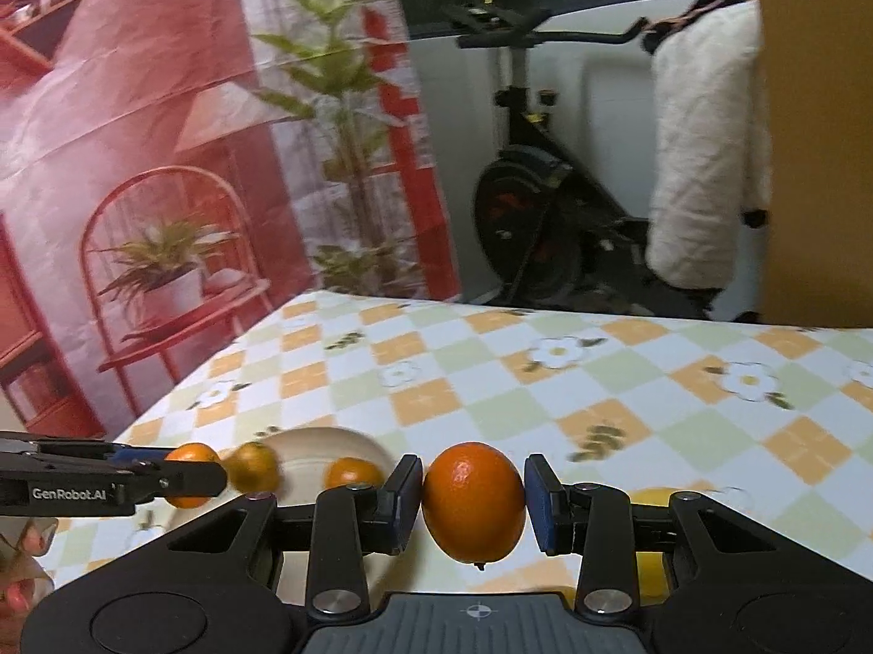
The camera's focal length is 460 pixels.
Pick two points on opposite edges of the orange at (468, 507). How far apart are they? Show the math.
Actual size ≈ 3.2 cm
Opposite edges: (429, 529), (520, 478)
Size in the image = √((520 − 429)² + (529 − 478)²) = 104 px
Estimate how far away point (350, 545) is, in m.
0.075
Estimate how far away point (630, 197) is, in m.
1.321
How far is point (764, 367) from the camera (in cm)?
34.9
